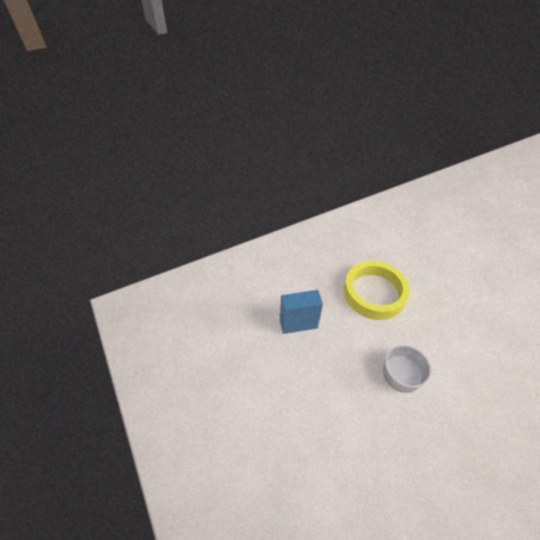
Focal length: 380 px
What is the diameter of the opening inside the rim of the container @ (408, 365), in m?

Around 0.055 m.

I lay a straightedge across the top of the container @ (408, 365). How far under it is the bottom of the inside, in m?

Around 0.023 m.

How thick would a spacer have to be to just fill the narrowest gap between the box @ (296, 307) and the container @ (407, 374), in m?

Around 0.101 m.

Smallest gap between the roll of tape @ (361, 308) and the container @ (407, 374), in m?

Around 0.058 m.

